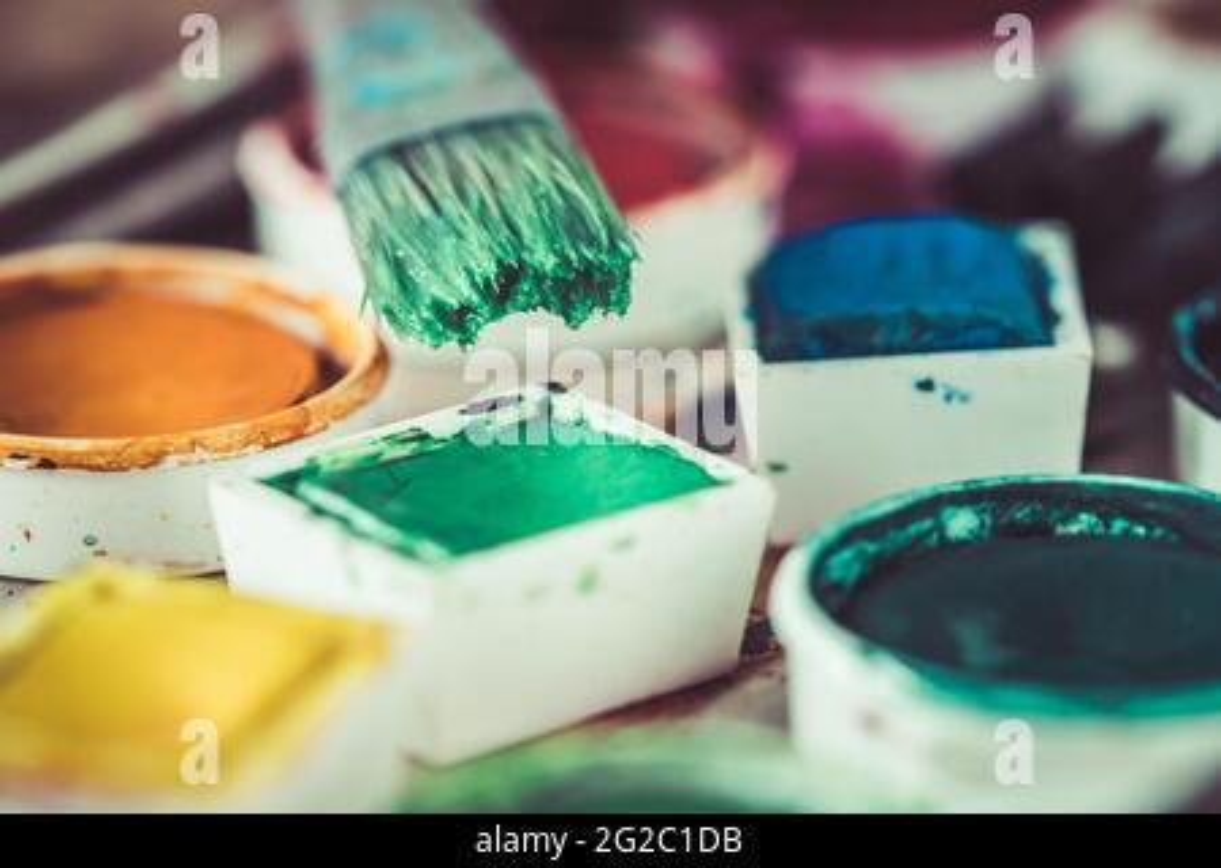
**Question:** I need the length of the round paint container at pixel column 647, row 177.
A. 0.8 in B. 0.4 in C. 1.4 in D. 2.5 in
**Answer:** C

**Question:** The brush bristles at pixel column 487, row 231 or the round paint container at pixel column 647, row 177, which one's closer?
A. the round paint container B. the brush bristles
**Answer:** B

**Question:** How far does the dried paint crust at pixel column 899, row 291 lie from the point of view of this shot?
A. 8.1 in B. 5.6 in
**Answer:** A

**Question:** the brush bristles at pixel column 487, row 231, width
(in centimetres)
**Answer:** 1.7 cm

